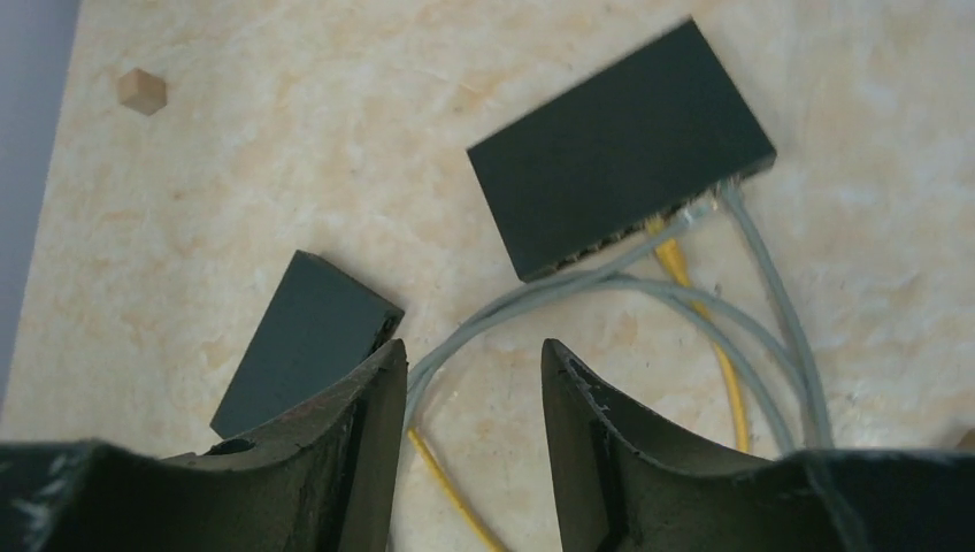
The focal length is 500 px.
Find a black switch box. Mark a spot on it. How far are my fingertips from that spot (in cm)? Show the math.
Where the fingertips would meet: pixel (474, 348), depth: about 14.9 cm
Black switch box: pixel (621, 150), depth: about 29.5 cm
Ahead = object depth - fingertip depth = 29.5 - 14.9 = 14.6 cm
Right of the fingertips: about 8.3 cm
Down from the fingertips: about -9.7 cm
Straight-line distance = sqrt(ahead^2 + right^2 + down^2) = sqrt(14.6^2 + 8.3^2 + (-9.7)^2) = 19.4 cm
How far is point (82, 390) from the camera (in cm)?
50.1
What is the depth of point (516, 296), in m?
0.330
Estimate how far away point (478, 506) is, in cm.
32.1
